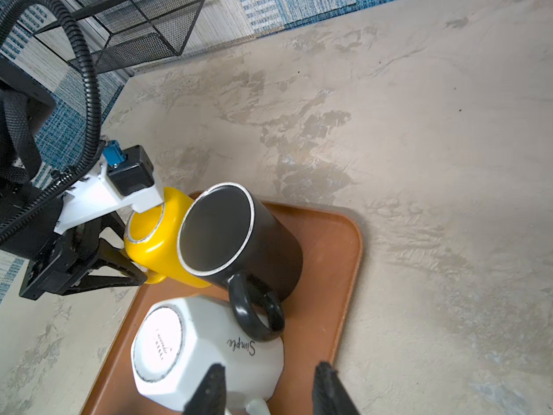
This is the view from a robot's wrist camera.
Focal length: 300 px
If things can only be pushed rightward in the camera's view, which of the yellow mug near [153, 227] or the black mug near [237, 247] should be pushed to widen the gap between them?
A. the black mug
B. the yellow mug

A

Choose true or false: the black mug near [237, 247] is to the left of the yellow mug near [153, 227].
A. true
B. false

B

